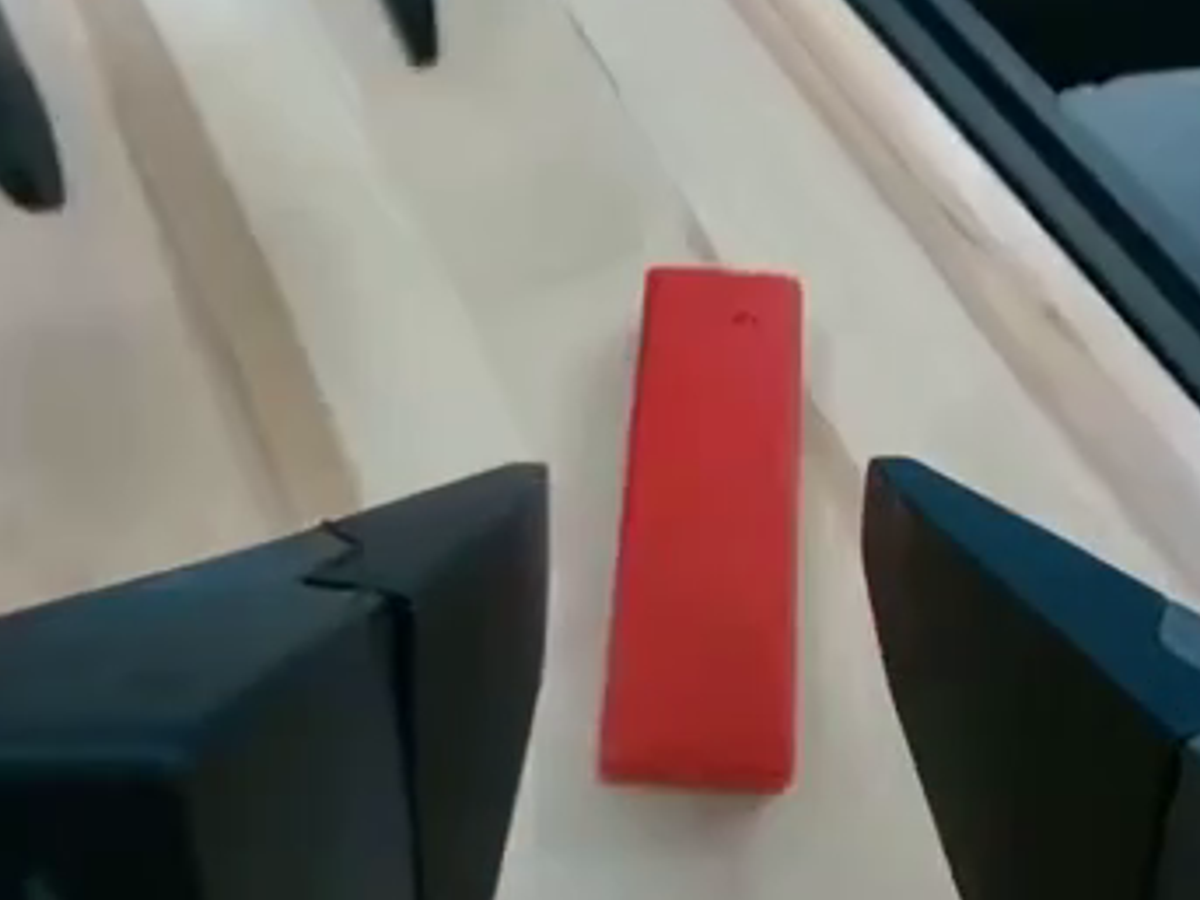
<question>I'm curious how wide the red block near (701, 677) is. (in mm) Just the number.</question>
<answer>24</answer>
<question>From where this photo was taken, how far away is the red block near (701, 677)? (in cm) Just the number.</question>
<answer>14.5</answer>
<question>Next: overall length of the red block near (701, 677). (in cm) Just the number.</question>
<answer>7.5</answer>
